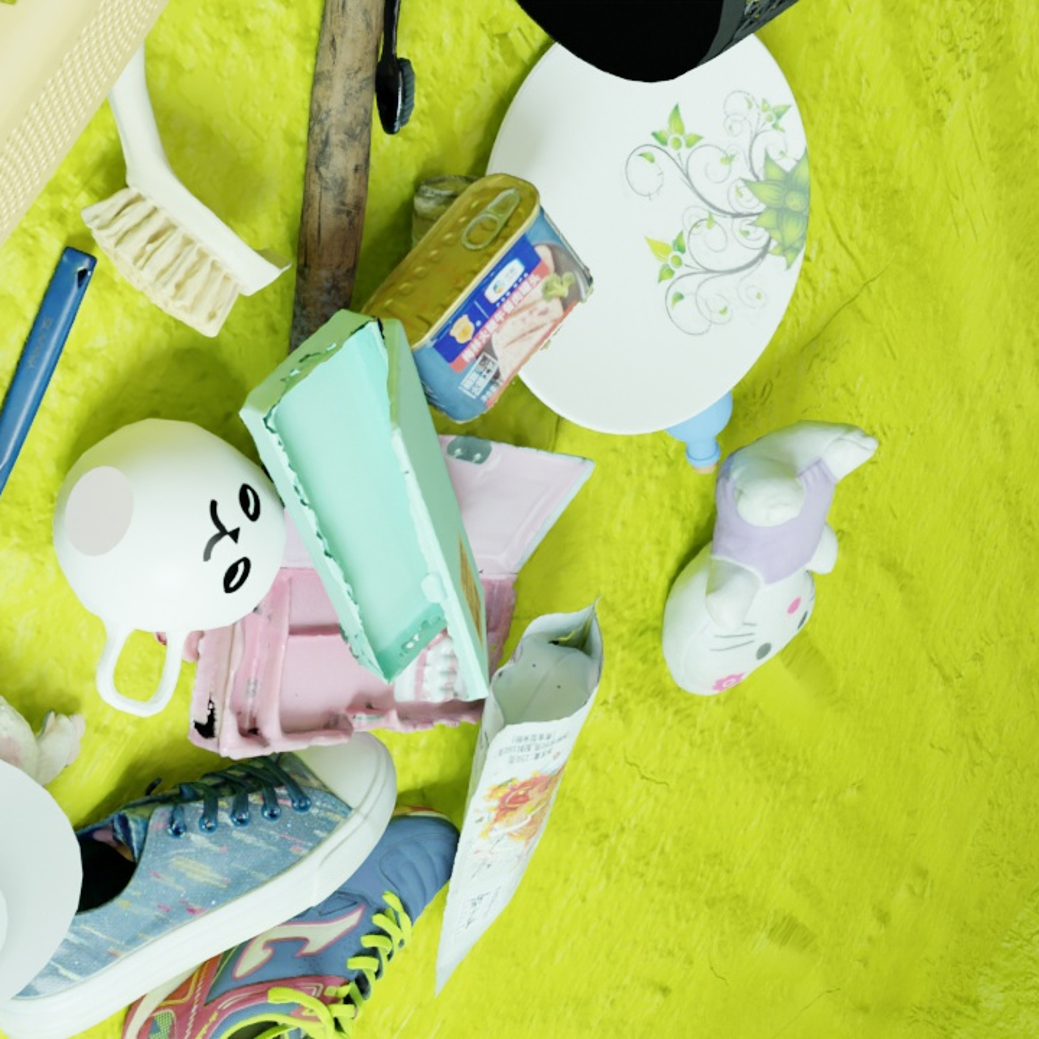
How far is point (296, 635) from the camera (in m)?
0.658
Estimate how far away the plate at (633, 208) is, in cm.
72.2
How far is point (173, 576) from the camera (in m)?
0.513
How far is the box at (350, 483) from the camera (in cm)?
57.0
